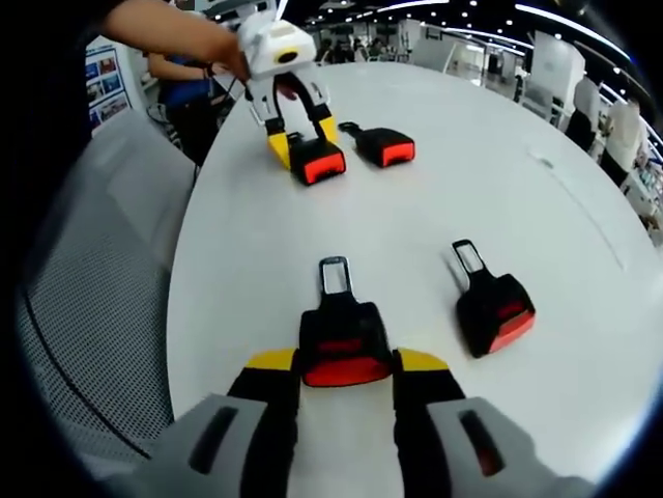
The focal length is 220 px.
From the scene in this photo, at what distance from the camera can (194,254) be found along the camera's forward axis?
19.4 cm

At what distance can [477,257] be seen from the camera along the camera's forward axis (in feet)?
0.51

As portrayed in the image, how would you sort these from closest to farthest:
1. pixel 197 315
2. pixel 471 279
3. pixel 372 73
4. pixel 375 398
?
pixel 375 398, pixel 471 279, pixel 197 315, pixel 372 73

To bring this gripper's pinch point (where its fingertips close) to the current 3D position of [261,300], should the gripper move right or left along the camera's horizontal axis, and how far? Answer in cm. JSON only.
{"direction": "left", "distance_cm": 6.4}

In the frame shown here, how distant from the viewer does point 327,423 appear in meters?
0.10

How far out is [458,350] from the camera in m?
0.12

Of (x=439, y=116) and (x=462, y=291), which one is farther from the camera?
(x=439, y=116)

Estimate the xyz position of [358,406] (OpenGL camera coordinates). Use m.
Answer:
(0.012, -0.093, -0.110)

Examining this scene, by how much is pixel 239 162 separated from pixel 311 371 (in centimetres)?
31.4

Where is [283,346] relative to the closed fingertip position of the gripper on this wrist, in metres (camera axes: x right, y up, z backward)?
(-0.042, -0.001, -0.012)

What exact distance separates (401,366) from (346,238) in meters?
0.12

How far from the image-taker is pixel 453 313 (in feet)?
0.45

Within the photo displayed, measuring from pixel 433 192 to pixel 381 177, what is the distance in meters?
0.06

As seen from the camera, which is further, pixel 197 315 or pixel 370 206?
pixel 370 206

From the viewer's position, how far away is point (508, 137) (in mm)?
307

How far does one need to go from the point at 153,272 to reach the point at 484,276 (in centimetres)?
31.9

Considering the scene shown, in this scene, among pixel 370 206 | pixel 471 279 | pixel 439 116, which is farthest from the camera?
pixel 439 116

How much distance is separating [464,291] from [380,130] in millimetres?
220

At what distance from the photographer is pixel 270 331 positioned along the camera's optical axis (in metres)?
0.14

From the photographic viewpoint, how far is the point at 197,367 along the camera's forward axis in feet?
0.42

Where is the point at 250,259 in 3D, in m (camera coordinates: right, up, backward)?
(-0.079, -0.005, -0.182)

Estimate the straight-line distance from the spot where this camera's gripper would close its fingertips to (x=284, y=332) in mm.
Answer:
46

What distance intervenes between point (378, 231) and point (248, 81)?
24.2cm

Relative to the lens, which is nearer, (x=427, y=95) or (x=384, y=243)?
(x=384, y=243)

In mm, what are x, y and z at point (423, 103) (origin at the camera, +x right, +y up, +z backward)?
(204, 365, -410)

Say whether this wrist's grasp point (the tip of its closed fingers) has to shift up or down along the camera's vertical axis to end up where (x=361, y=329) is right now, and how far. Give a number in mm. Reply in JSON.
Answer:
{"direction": "up", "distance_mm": 20}

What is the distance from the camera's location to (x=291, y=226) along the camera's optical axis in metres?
0.20
